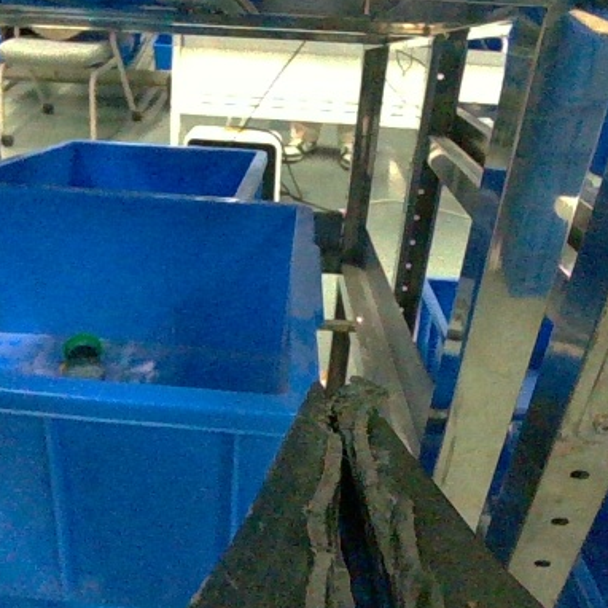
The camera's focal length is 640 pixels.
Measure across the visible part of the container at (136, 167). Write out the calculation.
Actual span ≈ 35.5 cm
Edges: (8, 160), (263, 175)
Span in pixels = √((263 - 8)² + (175 - 160)²) = 255 px
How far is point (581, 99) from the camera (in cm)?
28.8
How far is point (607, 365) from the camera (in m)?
0.390
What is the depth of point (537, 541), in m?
0.480
